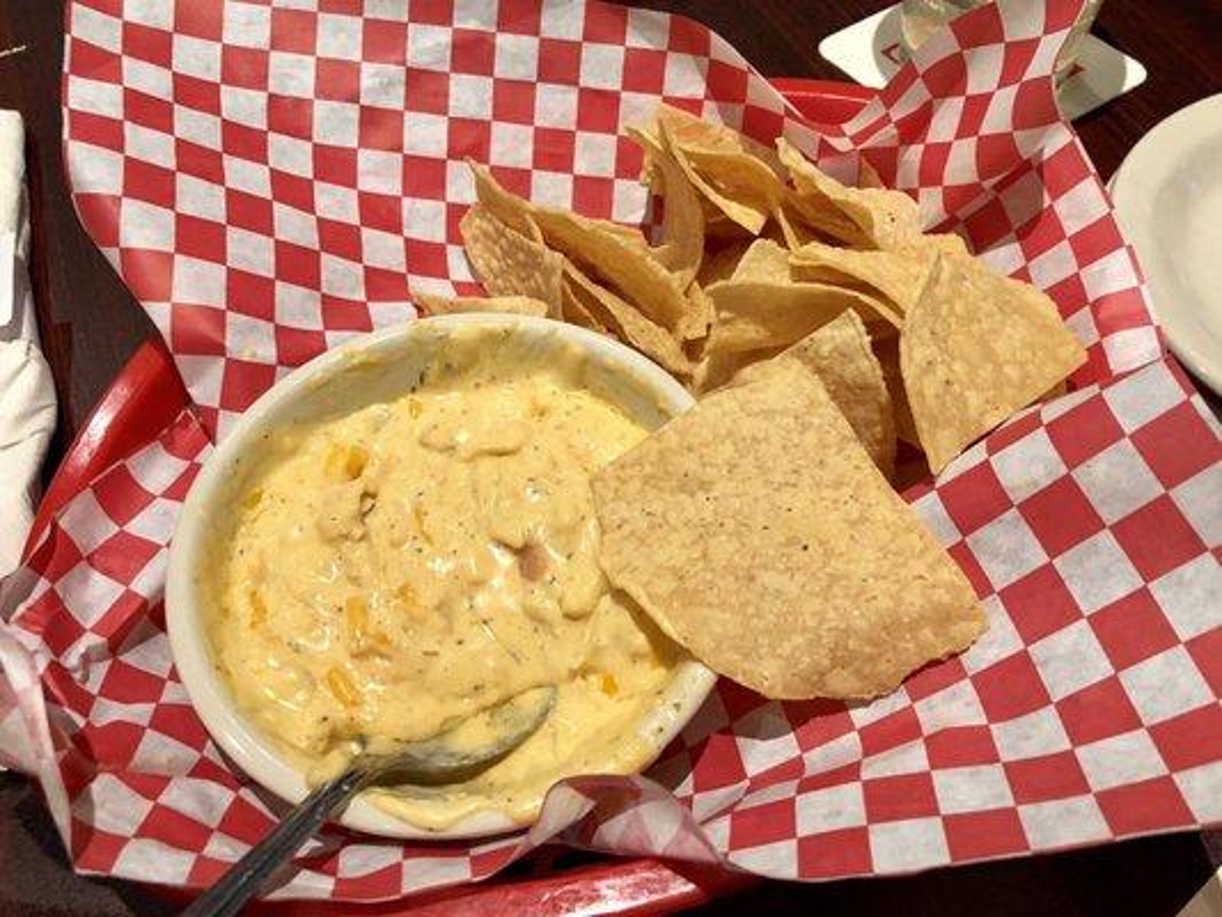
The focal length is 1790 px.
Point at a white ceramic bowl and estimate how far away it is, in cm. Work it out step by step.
Position in the image: (354, 393)
Opposite edges: (198, 709), (583, 328)
Size in pixels = sqrt((583 - 198)**2 + (709 - 328)**2) = 542 px
Actual size ~ 13.1 cm
Depth = focal length * actual size / size in pixels = 1790 * 13.1 / 542 = 43.3 cm
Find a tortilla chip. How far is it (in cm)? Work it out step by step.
Position in the image: (778, 544)
Opposite edges: (636, 448), (943, 654)
Size in pixels = sqrt((943 - 636)**2 + (654 - 448)**2) = 370 px
Actual size ~ 8.4 cm
Depth = focal length * actual size / size in pixels = 1790 * 8.4 / 370 = 40.6 cm
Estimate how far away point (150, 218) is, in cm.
45.7
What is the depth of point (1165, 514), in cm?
39.1
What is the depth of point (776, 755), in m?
0.416
